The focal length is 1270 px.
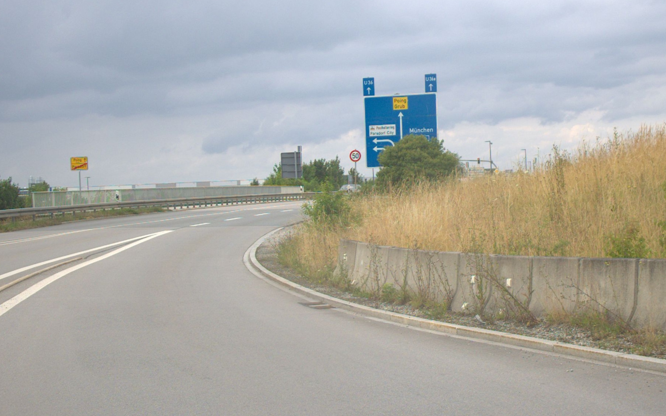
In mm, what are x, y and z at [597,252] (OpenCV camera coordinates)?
(3212, 532, 15390)

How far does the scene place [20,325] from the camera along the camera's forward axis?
54.2 ft

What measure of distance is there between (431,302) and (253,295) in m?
4.89

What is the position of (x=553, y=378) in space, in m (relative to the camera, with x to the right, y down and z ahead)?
(1.79, 1.37, 10.28)

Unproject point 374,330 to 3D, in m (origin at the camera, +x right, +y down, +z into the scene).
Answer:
(0.49, 1.44, 15.06)

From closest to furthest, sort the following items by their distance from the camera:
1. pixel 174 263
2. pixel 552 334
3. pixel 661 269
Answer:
pixel 661 269
pixel 552 334
pixel 174 263

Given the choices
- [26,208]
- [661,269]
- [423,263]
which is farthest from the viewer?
[26,208]

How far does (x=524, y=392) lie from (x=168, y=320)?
8.26 metres

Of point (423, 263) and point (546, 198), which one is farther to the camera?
point (546, 198)

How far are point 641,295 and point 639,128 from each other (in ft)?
44.9

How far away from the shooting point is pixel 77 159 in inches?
2445

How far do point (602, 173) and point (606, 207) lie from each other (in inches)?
62.8

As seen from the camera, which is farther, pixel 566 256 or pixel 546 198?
pixel 546 198

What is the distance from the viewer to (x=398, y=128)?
62.0 metres

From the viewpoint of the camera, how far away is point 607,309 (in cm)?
1291

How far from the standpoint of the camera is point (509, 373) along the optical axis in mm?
10646

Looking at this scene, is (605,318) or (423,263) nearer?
(605,318)

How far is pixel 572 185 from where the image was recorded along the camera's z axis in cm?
2067

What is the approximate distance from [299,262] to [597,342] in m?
14.7

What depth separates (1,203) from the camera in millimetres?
61619

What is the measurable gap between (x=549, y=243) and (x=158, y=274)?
12.3 meters

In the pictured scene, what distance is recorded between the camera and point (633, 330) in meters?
12.4

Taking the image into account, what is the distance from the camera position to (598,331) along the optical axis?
504 inches
